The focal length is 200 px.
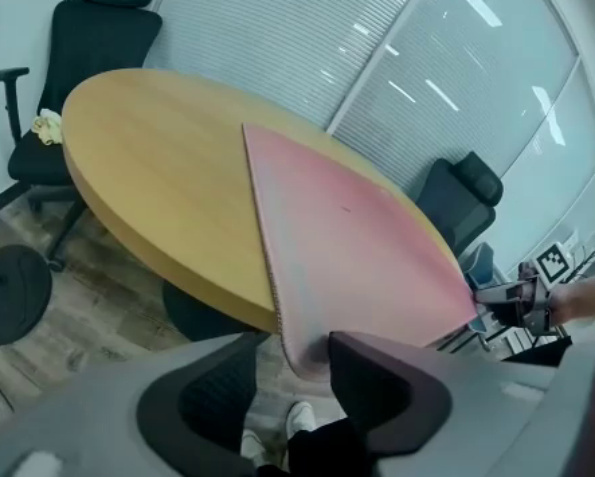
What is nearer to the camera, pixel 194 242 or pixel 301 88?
pixel 194 242

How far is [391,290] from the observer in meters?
0.153

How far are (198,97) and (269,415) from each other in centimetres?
105.7

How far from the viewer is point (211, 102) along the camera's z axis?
1.124 ft

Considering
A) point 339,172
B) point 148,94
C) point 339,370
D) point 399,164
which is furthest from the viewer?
point 399,164

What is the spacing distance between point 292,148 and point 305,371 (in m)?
0.342

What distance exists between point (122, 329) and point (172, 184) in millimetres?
851

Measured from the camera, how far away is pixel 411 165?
102.4 cm

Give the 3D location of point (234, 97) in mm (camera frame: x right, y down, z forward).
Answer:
(-177, -404, 494)

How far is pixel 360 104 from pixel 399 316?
103.4 centimetres

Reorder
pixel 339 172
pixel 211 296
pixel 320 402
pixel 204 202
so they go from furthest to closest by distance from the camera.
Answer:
pixel 320 402 > pixel 339 172 > pixel 204 202 > pixel 211 296

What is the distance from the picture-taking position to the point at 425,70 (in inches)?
28.20

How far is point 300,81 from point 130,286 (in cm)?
121.4

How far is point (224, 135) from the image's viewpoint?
0.249 metres

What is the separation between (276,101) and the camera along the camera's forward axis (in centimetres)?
86.8

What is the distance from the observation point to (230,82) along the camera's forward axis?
0.810m

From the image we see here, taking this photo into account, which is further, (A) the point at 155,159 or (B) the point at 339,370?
(A) the point at 155,159

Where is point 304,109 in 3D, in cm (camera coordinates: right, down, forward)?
(3.7, -62.8, 88.9)

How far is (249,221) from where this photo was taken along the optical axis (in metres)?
0.149

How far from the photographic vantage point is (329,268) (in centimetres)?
13.8

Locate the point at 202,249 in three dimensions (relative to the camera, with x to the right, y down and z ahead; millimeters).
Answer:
(-56, 6, 111)

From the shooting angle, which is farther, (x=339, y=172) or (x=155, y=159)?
(x=339, y=172)

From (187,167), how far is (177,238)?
0.084 meters
